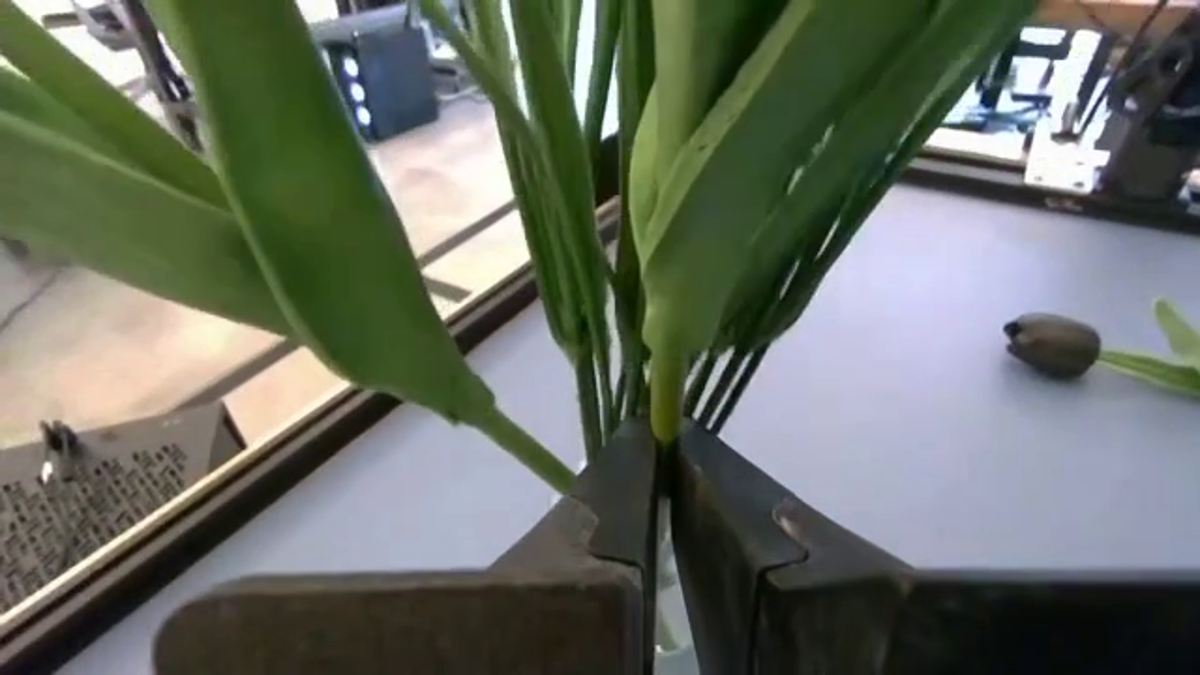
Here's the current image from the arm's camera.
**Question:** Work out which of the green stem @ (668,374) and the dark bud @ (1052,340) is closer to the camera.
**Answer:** The green stem.

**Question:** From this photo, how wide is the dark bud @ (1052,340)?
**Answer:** About 3.2cm, judging by the image.

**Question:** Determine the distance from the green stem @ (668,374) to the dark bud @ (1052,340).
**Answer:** Somewhere around 34.7cm.

